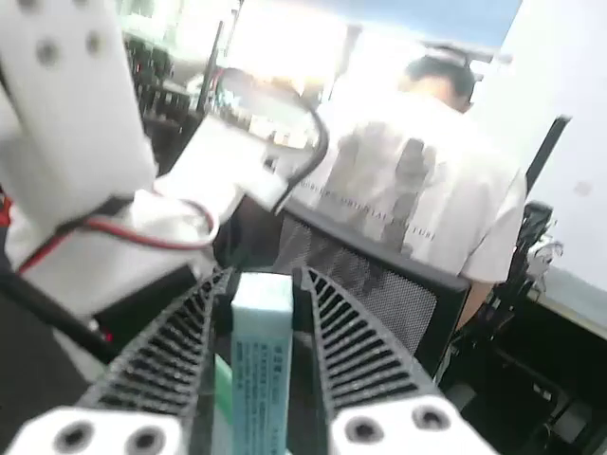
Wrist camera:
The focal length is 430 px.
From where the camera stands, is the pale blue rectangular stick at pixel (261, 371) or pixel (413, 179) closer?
The pale blue rectangular stick at pixel (261, 371)
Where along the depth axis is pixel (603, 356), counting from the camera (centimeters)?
About 123.4 centimeters
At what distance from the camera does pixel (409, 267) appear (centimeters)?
About 57.3 centimeters
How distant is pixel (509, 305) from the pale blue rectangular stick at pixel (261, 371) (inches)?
About 49.3 inches
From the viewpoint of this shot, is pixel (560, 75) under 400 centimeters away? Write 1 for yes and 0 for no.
1
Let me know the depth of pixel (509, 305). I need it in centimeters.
About 120.6 centimeters
